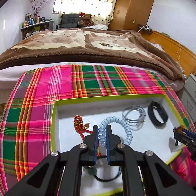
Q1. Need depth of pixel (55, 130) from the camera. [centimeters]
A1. Its depth is about 12.4 centimeters.

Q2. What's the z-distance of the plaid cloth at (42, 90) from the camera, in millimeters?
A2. 196 millimeters from the camera.

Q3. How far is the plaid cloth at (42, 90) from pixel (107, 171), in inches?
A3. Close to 8.5 inches.

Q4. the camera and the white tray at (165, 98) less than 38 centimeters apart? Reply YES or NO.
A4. YES

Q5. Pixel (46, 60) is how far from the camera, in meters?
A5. Maybe 0.350 meters.

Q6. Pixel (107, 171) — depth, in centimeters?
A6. That's 10.7 centimeters.

